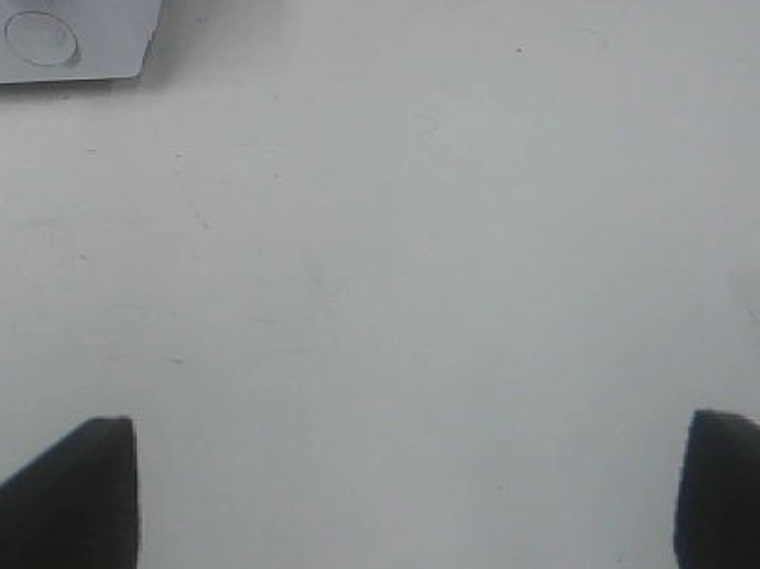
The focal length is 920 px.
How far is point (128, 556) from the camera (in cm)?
11.5
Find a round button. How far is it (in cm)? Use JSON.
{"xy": [41, 37], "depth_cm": 49.1}
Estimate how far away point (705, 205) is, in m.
0.471
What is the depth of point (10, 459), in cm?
38.6
